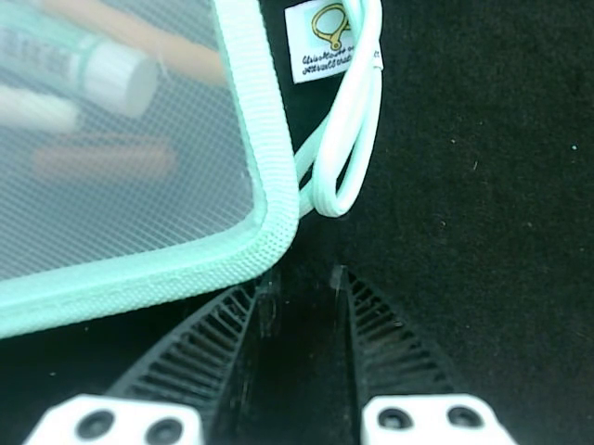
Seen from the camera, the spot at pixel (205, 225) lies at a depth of 13cm.
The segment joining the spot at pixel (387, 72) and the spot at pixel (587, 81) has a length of 7cm.
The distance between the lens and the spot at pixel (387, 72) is 15cm.
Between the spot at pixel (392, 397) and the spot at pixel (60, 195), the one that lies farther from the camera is the spot at pixel (60, 195).
